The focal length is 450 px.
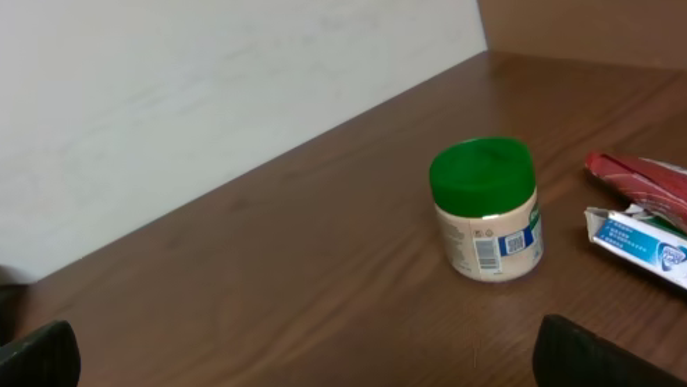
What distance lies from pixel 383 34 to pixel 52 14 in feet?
1.379

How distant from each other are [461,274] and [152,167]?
16.24 inches

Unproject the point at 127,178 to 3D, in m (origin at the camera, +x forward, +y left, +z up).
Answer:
(0.556, 0.278, 0.019)

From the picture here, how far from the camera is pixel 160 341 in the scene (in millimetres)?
384

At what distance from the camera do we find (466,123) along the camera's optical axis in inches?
21.80

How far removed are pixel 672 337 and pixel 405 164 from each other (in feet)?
0.977

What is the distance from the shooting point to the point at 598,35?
566 mm

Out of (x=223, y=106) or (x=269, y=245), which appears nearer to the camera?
(x=269, y=245)

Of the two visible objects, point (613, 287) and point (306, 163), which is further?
point (306, 163)

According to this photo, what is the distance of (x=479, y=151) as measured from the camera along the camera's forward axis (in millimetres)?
321

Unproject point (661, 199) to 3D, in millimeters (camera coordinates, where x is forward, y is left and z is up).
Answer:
(308, -203, -4)

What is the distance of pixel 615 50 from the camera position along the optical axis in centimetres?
55.7

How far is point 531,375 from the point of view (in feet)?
0.872

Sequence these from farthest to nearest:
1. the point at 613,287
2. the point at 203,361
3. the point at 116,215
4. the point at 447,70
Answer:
the point at 447,70, the point at 116,215, the point at 203,361, the point at 613,287

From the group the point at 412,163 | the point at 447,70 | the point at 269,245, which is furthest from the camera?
the point at 447,70

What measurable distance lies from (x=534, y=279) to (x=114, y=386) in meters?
0.337

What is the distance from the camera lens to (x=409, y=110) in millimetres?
637

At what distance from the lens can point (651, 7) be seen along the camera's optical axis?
0.502m

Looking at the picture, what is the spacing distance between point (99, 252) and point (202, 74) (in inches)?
10.61

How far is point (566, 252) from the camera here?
13.22 inches

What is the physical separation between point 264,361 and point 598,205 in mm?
283

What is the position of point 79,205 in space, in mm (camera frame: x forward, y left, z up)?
(538, 332, -15)

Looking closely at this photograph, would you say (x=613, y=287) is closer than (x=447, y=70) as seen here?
Yes
